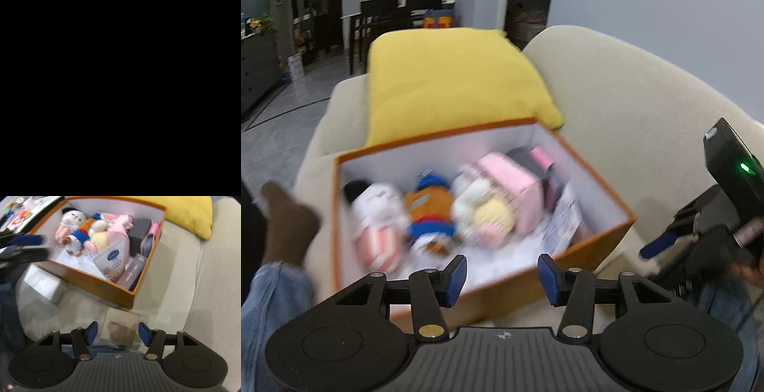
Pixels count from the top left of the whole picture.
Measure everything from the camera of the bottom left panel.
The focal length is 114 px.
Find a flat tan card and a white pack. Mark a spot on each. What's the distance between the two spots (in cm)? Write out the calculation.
Flat tan card: pixel (120, 327), depth ≈ 18.4 cm
White pack: pixel (43, 283), depth ≈ 23.3 cm
Gap across the image ≈ 20.8 cm
Depth gap = 23.3 − 18.4 = 4.9 cm
Straight-line distance = √(gap across the image² + depth gap²) = √(20.8² + 4.9²) = 21.4 cm
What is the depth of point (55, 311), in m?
0.243
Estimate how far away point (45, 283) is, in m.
0.233
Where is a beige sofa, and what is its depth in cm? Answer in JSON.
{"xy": [173, 289], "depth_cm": 25.5}
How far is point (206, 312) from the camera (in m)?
0.198
